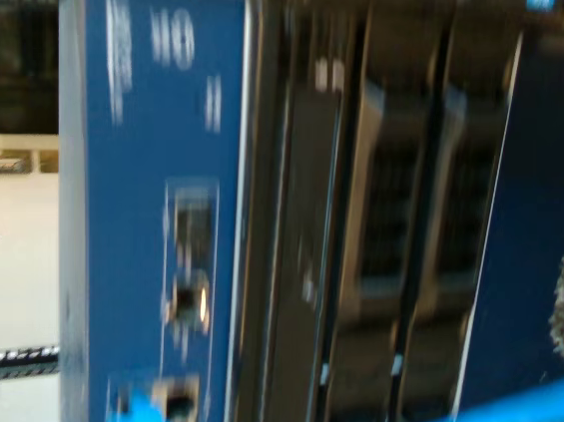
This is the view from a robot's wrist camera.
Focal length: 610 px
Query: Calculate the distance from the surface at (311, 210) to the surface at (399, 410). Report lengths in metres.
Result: roughly 0.098m
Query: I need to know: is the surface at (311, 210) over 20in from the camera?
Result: no
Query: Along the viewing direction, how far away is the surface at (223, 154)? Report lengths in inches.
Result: roughly 7.3in
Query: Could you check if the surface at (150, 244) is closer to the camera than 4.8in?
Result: no
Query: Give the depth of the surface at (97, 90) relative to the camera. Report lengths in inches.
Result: roughly 6.6in
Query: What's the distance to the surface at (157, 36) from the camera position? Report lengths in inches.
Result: roughly 6.7in
